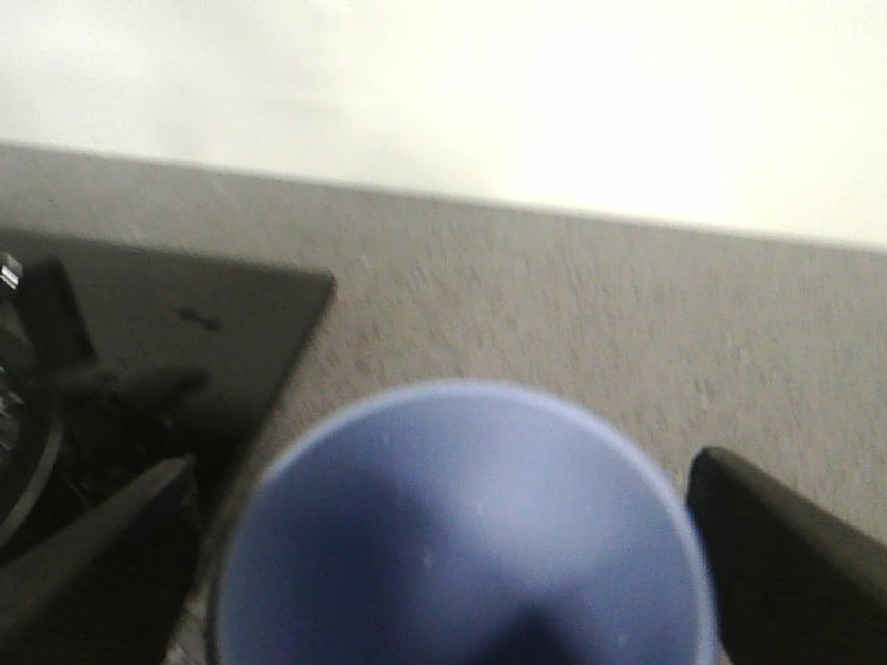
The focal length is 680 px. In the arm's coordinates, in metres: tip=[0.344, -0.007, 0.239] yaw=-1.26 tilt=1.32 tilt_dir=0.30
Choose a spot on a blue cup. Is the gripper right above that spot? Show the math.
Blue cup: pixel (458, 522)
Going straight down, the gripper lands at: (452, 567)
Offset right in the picture ≈ 0.001 m
Offset up in the picture ≈ 0.006 m
Picture right, in the arm's axes = (cos(yaw), sin(yaw)) = (cos(-1.26), sin(-1.26)) = (0.306, -0.952)
Picture up, in the arm's axes = (-sin(yaw), cos(yaw)) = (0.952, 0.306)
Move = offset right * picture right + offset up * picture up = 0.001 * (0.306, -0.952) + 0.006 * (0.952, 0.306) = (0.006, 0.001) m
New position = tip + move = (0.344, -0.007) + (0.006, 0.001) = (0.350, -0.006) m
Length of the move = sqrt(0.006^2 + 0.001^2) = 0.006 m
Lined up (within 0.02 m)? 0.006 < 0.02, so yes
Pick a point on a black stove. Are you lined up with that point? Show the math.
Black stove: pixel (146, 359)
Going straight down, the gripper lands at: (452, 567)
Offset right in the picture ≈ -0.127 m
Offset up in the picture ≈ 0.154 m
Picture right, in the arm's axes = (cos(yaw), sin(yaw)) = (cos(-1.26), sin(-1.26)) = (0.306, -0.952)
Picture up, in the arm's axes = (-sin(yaw), cos(yaw)) = (0.952, 0.306)
Move = offset right * picture right + offset up * picture up = -0.127 * (0.306, -0.952) + 0.154 * (0.952, 0.306) = (0.108, 0.168) m
New position = tip + move = (0.344, -0.007) + (0.108, 0.168) = (0.452, 0.161) m
Length of the move = sqrt(0.108^2 + 0.168^2) = 0.200 m
Lined up (within 0.02 m)? 0.200 >= 0.02, so no
